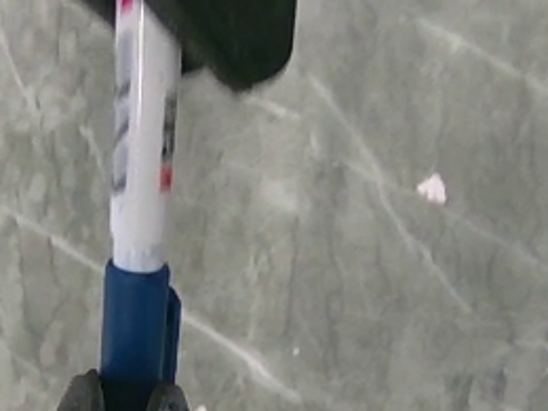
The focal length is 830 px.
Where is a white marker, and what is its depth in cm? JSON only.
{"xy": [144, 47], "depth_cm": 12.0}
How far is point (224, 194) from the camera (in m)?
0.278
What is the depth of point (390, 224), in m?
0.269
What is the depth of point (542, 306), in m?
0.259
